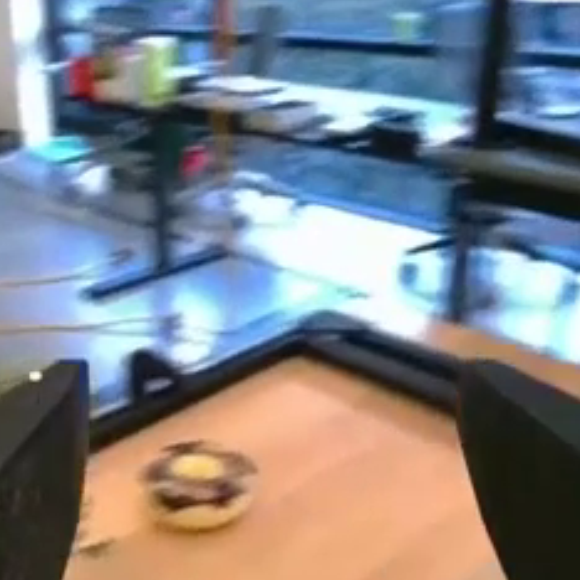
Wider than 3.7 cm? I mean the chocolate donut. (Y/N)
Y
